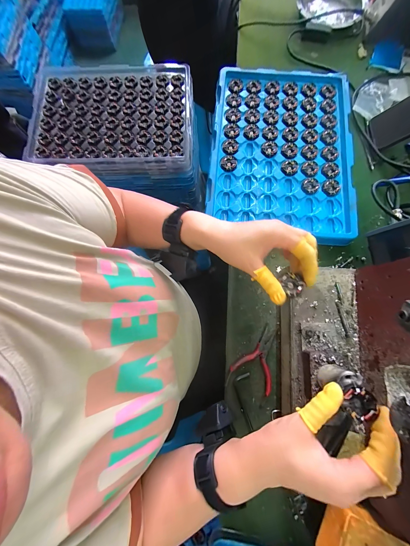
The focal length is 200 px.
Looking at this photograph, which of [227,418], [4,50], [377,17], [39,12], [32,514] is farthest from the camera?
[39,12]

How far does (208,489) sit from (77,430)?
16.2cm

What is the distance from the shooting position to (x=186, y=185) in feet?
1.684

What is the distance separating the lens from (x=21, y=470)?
0.078 m

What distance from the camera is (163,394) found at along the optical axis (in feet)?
0.837

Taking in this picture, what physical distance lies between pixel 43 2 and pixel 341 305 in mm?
2926

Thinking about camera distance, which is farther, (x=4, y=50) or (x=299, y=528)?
(x=4, y=50)

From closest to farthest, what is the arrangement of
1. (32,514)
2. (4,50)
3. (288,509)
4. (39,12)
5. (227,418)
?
(32,514) → (227,418) → (288,509) → (4,50) → (39,12)

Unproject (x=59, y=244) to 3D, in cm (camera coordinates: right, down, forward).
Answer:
(-13.6, -2.6, 18.6)

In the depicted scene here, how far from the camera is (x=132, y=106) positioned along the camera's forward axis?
47.8cm

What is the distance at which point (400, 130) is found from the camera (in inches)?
15.10

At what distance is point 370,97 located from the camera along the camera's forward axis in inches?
17.06

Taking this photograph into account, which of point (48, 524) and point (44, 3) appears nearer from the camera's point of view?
point (48, 524)

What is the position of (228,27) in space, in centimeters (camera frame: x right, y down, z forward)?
(10.5, -108.0, 87.4)

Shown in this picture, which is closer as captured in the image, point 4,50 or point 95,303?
point 95,303

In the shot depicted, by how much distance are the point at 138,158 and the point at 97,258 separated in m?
0.326

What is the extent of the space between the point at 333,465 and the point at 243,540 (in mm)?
231

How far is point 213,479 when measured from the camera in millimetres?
225

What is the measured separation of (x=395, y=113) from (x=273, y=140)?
24.5cm

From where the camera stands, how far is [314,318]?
297 millimetres

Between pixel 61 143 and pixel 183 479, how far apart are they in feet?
2.231

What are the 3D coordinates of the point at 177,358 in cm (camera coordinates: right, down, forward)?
(-4.2, 13.3, 30.8)

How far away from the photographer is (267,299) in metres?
0.354
